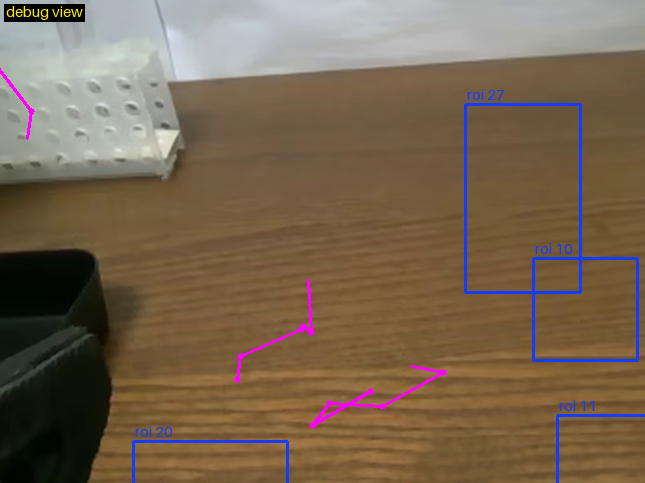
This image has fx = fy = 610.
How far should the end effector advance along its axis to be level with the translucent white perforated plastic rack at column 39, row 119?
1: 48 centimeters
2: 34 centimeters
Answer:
2
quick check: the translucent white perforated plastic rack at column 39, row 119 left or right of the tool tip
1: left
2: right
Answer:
1
